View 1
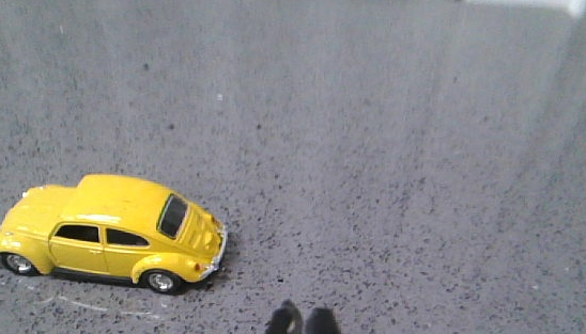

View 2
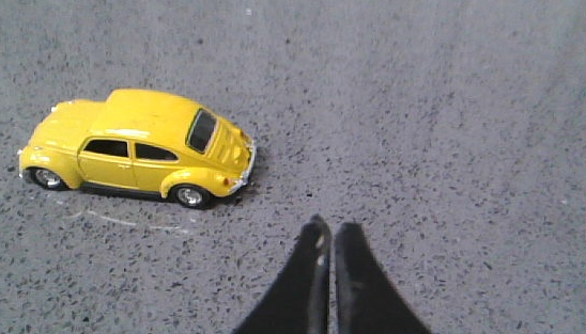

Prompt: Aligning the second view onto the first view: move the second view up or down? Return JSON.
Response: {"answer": "down"}

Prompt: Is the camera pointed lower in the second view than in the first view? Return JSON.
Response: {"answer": "yes"}

